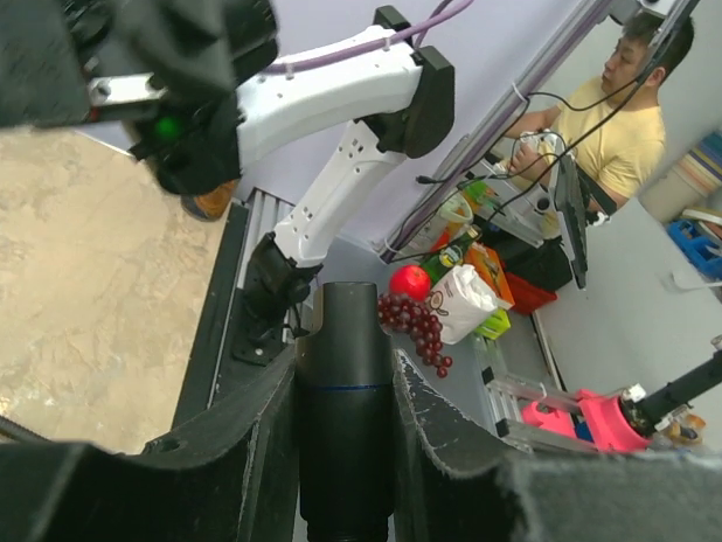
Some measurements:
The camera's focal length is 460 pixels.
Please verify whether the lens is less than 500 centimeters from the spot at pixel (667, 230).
Yes
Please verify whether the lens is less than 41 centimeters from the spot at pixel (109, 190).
No
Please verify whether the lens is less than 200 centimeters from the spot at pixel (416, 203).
Yes
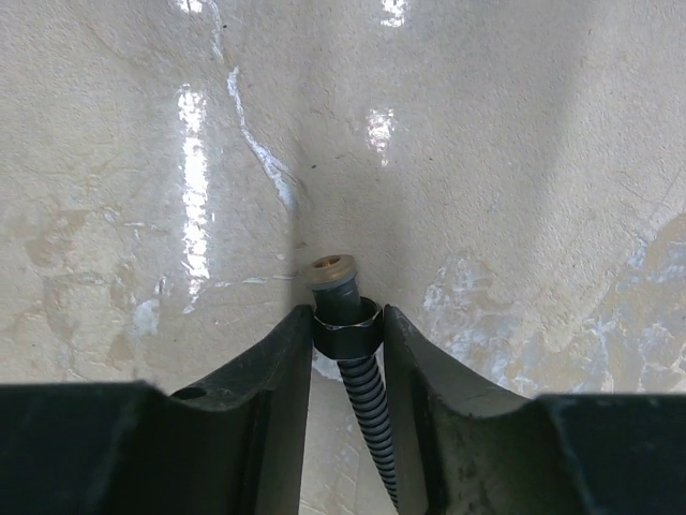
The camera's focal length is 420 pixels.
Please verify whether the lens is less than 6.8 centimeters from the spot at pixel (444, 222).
No
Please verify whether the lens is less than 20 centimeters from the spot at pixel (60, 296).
Yes
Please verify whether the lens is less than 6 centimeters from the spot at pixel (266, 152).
No
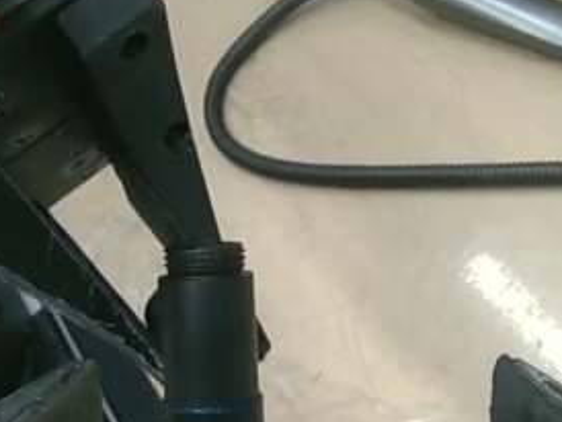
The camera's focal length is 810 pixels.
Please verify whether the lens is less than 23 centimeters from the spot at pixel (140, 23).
Yes
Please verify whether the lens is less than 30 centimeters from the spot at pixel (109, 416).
No
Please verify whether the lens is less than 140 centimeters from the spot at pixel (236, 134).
Yes
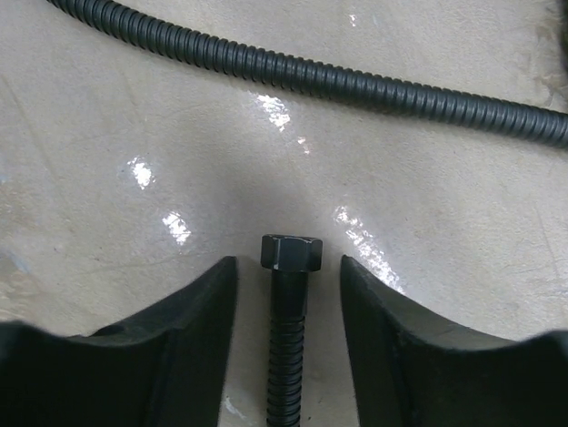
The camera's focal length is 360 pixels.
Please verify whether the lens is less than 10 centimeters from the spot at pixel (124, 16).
No
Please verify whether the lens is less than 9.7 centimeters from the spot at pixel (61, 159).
No
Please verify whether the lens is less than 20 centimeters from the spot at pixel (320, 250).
Yes
